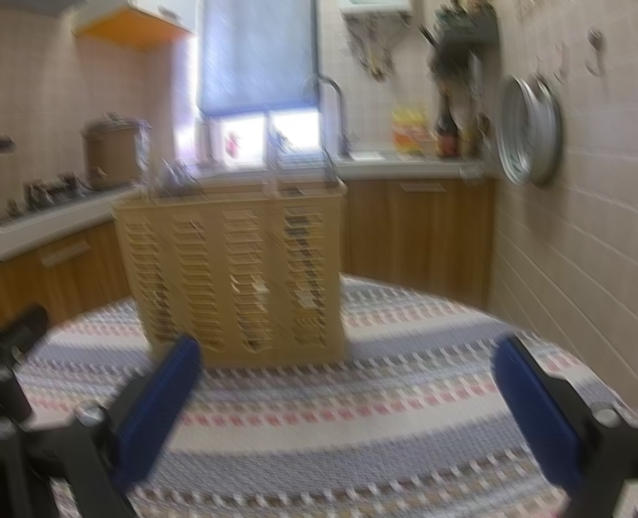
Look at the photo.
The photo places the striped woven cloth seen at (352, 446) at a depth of 212 mm.
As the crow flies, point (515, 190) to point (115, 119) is 1375 mm.
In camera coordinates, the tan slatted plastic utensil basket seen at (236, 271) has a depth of 267 mm.
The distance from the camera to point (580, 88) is 473 mm.
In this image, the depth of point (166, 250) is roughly 263 mm.
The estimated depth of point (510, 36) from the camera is 784 mm.
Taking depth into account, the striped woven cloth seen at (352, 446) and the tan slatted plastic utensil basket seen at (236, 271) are 150 mm apart.
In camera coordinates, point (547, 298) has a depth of 720 mm.
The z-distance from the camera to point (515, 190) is 923 mm.
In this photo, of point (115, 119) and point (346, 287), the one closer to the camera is point (346, 287).
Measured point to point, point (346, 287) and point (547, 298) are 573 mm apart.
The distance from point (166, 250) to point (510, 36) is 1058 mm.
